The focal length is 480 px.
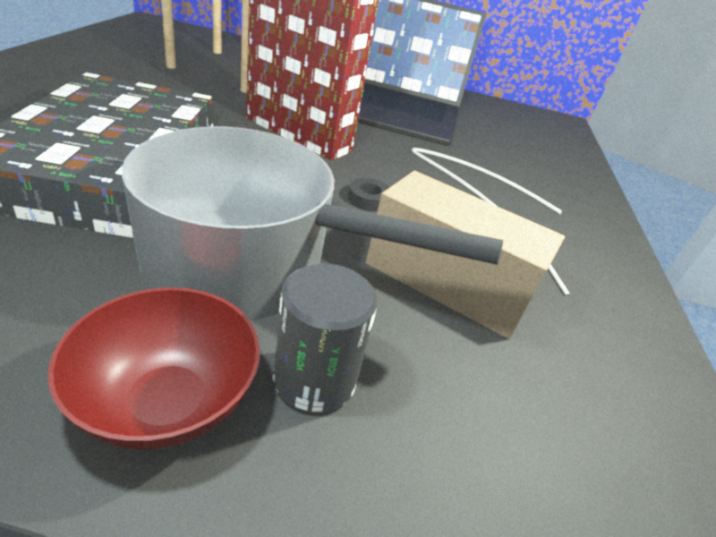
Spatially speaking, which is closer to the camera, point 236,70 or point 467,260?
point 467,260

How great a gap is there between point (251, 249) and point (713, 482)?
1.491 feet

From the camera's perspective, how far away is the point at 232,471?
14.01 inches

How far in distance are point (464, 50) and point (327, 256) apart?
0.695 metres

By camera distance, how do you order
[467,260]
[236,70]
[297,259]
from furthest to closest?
[236,70], [467,260], [297,259]

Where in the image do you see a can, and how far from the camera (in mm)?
(322, 336), 343 mm

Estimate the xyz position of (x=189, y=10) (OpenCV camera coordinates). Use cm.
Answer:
(-43.5, -66.6, 123.1)

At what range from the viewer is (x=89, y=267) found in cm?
49.6

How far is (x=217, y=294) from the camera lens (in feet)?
1.457

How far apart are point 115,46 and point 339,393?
0.991m

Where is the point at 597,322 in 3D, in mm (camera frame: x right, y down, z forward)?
(284, 64, 567)

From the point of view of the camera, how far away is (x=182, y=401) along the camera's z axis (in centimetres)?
38.9

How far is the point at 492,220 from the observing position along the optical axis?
1.681 feet

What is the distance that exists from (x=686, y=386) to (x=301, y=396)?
0.415m

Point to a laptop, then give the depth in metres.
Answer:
[419,67], 1.052 metres

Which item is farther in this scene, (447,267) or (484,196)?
(484,196)

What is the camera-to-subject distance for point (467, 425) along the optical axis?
42.3 centimetres

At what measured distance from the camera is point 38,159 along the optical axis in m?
0.525

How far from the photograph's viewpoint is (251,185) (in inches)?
23.19
